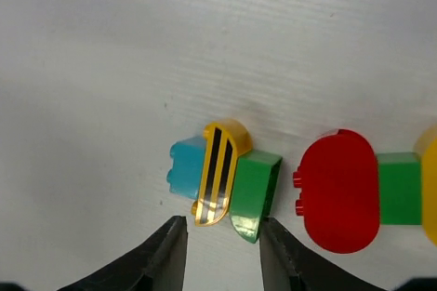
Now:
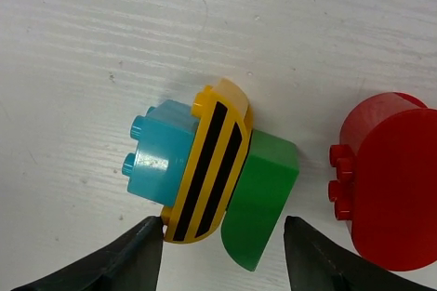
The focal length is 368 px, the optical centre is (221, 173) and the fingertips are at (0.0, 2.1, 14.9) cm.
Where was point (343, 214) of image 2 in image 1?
[299, 211]
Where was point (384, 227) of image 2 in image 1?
[325, 219]
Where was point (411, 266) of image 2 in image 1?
[350, 249]
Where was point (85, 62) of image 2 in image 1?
[151, 96]
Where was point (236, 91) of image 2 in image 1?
[233, 121]
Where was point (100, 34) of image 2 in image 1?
[161, 79]
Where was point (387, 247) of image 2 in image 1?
[330, 235]
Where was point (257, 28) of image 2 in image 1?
[255, 78]
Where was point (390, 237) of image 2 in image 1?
[331, 227]
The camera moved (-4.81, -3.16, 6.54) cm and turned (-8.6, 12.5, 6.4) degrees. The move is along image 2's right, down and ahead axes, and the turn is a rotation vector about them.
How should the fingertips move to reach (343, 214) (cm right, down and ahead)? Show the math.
In image 1: (299, 211)
Lens distortion: small
Without the rotation = (299, 211) rotated by (8.6, -12.5, -6.4) degrees = (218, 151)
Disparity in x = 218 - 343 = -125 px
Pixels from centre = 218 - 221 = -3 px
Depth = (focal length * move right - pixels from centre * move ahead) / disparity = (368 * (-4.81) - (-3) * 6.54) / (-125) = (-1770.08 - (-19.62)) / (-125) = -1750.46 / (-125) = 14.0 cm
Right of the camera = (x - centre x) * depth / focal length = (343 - 221) * 14.0 / 368 = 4.6 cm
Down from the camera = (y - centre y) * depth / focal length = (214 - 173) * 14.0 / 368 = 1.6 cm
Offset = (right, down, depth) - fingertips = (4.6, 1.6, 14.0) - (0.0, 2.1, 14.9) = (4.6, -0.5, -0.9) cm
Between the fingers? maybe
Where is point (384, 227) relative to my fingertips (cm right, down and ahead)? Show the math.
In image 1: (325, 219)
Lens distortion: small
Without the rotation = (325, 219) rotated by (8.6, -12.5, -6.4) degrees = (243, 156)
Disparity in x = 243 - 384 = -141 px
Pixels from centre = 243 - 221 = 22 px
Depth = (focal length * move right - pixels from centre * move ahead) / disparity = (368 * (-4.81) - 22 * 6.54) / (-141) = (-1770.08 - 143.88) / (-141) = -1913.96 / (-141) = 13.6 cm
Right of the camera = (x - centre x) * depth / focal length = (384 - 221) * 13.6 / 368 = 6.0 cm
Down from the camera = (y - centre y) * depth / focal length = (227 - 173) * 13.6 / 368 = 2.0 cm
Offset = (right, down, depth) - fingertips = (6.0, 2.0, 13.6) - (0.0, 2.1, 14.9) = (6.0, -0.1, -1.3) cm
Between the fingers? no
